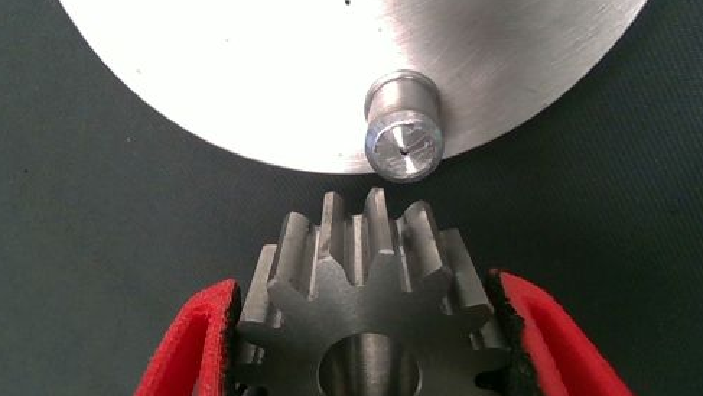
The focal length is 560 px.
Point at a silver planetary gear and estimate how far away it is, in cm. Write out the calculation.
Position in the image: (368, 330)
Edge pixels: (238, 330), (502, 340)
Apparent size = √((502 − 238)² + (340 − 330)²) = 264 px
Physical size ≈ 3.9 cm
Depth = focal length × physical size / apparent size = 560 × 3.9 / 264 = 8.3 cm
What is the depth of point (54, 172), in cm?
14.8
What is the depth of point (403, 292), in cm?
7.9
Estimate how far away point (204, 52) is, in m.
0.123
